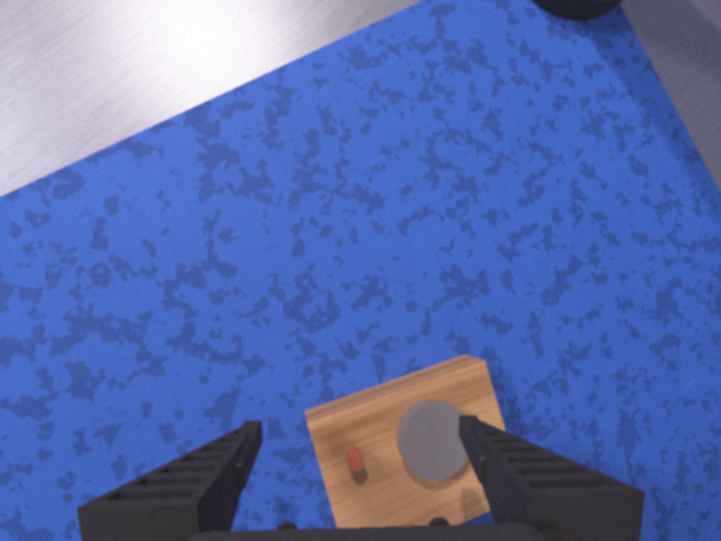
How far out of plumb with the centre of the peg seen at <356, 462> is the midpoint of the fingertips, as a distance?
23 mm
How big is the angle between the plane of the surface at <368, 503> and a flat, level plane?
0°
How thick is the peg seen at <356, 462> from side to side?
7 mm
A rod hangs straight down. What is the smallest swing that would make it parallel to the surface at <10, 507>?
90°
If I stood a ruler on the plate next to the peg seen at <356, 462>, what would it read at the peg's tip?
9 mm
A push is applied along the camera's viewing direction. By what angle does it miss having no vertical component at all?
79°
